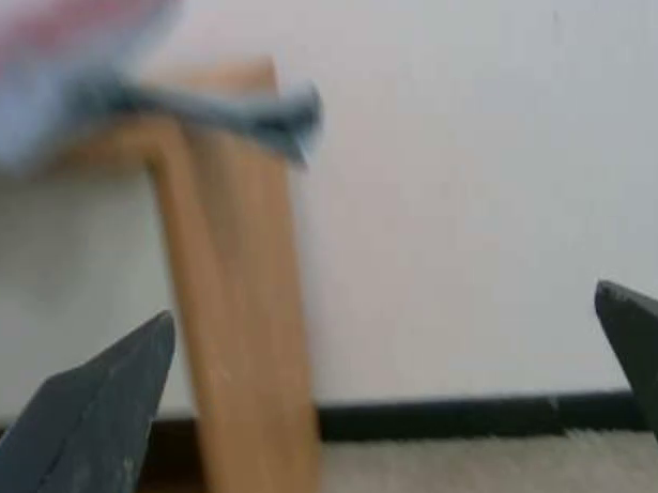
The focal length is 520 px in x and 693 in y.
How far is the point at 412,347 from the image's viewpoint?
0.79 m

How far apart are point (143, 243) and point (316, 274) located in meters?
0.40

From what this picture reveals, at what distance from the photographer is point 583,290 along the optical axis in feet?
2.39

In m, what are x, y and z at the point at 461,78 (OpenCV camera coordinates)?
(0.171, -0.162, 0.667)

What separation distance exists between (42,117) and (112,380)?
26.6cm

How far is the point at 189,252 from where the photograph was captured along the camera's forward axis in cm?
38.4

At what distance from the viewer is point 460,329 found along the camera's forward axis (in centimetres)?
76.9

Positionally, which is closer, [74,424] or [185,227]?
[74,424]

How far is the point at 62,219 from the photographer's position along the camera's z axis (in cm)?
38.2

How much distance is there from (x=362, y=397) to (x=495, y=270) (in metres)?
0.26

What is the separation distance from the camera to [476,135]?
68.5 cm

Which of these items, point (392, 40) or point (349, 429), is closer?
point (392, 40)

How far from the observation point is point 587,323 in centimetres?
74.1

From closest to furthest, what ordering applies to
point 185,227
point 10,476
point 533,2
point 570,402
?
point 10,476
point 185,227
point 533,2
point 570,402

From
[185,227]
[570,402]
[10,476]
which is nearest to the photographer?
[10,476]

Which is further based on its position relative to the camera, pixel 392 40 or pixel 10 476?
pixel 392 40

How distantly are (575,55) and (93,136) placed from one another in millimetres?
565

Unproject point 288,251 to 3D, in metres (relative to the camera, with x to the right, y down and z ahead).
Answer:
(-0.051, 0.005, 0.663)

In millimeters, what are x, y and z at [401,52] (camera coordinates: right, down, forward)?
(93, -185, 666)

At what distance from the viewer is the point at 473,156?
0.69 m

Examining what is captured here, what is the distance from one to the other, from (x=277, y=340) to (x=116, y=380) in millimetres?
492

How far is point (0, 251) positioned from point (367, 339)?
19.98 inches

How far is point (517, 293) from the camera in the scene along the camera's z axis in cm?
74.3
